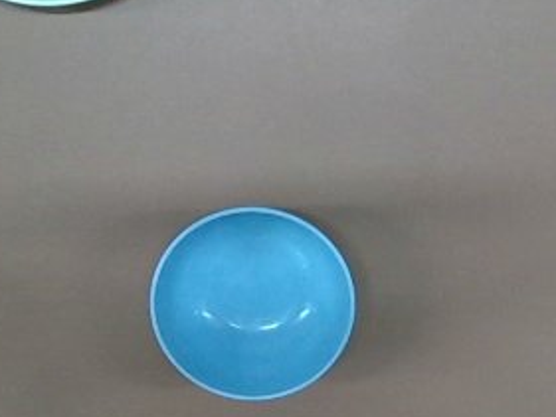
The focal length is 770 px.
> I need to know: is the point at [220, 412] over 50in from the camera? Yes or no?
No
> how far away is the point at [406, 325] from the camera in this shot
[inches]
22.0in
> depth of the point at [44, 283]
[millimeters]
556mm
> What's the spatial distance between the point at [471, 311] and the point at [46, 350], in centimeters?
31.3cm
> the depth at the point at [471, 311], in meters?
0.555m
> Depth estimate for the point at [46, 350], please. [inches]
22.3in
